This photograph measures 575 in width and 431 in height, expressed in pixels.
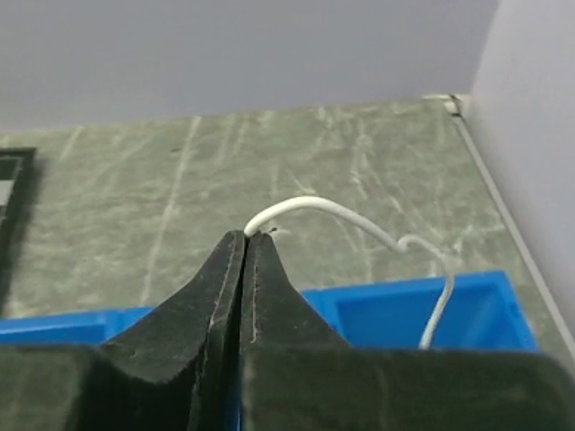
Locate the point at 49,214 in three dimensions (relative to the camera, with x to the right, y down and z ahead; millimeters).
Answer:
(-264, -2, 633)

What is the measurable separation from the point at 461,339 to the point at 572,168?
8.31 inches

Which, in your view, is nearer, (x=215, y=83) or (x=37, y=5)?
(x=37, y=5)

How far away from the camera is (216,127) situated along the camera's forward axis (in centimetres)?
72.6

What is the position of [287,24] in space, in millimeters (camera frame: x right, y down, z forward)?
(0, -222, 657)

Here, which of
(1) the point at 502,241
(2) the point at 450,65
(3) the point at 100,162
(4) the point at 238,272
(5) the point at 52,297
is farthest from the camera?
(2) the point at 450,65

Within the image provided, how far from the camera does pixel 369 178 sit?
0.68 metres

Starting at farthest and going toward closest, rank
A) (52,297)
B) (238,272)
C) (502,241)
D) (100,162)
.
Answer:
(100,162)
(502,241)
(52,297)
(238,272)

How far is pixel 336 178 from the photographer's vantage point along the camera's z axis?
2.227ft

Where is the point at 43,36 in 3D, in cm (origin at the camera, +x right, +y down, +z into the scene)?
(-27.2, -20.0, 62.2)

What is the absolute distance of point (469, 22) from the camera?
69.1 centimetres

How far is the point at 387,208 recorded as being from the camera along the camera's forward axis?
0.65m

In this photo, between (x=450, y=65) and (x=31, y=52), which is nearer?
(x=31, y=52)

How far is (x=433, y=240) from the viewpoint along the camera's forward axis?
62.7 centimetres

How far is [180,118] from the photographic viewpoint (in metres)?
0.73

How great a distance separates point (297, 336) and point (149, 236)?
0.56 metres

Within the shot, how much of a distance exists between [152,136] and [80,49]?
0.13 metres

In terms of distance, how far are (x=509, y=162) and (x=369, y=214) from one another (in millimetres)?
194

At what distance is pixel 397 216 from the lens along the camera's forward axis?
2.121 feet

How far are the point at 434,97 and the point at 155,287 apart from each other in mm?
445

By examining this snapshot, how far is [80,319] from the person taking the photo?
43.2 centimetres

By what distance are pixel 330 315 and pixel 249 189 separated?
0.842 ft
